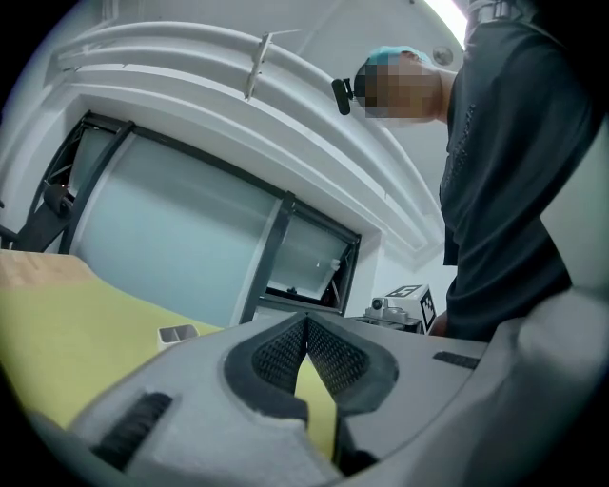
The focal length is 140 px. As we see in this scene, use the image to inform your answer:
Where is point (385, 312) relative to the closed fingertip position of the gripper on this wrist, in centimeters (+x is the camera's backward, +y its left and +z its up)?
(-8.1, -11.7, -5.4)

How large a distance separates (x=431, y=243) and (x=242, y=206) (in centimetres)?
239.4

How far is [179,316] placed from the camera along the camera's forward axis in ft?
1.78

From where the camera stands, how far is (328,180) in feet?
3.81

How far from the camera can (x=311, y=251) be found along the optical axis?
1.51 meters

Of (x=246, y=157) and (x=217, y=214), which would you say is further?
(x=217, y=214)

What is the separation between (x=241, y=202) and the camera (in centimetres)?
110.5

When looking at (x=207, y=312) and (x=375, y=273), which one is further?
(x=375, y=273)

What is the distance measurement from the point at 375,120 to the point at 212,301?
162.2 cm

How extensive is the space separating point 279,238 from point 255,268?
0.30 m

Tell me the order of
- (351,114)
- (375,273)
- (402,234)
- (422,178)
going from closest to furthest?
(351,114) → (422,178) → (375,273) → (402,234)

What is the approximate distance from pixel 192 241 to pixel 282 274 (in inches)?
33.27

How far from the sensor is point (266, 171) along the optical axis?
3.380 ft

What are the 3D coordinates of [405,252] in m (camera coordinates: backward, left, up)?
(-1.742, -1.392, -0.137)

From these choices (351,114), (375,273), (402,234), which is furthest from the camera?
(402,234)

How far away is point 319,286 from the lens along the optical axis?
5.345ft

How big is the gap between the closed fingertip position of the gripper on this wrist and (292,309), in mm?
1225

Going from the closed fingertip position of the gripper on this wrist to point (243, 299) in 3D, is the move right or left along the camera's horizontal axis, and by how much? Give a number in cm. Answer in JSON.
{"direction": "left", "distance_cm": 48.1}

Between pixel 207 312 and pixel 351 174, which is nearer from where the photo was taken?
pixel 207 312

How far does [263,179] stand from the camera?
3.732 ft

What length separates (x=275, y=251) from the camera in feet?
3.62

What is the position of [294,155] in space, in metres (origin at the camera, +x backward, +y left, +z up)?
(-1.016, 0.079, 0.679)

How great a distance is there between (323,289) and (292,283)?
0.41 m

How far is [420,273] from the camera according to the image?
1.74 metres

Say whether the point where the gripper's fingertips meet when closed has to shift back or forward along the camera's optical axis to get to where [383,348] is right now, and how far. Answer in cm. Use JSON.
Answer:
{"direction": "back", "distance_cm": 5.2}

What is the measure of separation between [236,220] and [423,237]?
2220 mm

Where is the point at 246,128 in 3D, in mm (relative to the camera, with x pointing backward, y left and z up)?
(-838, 417, 824)
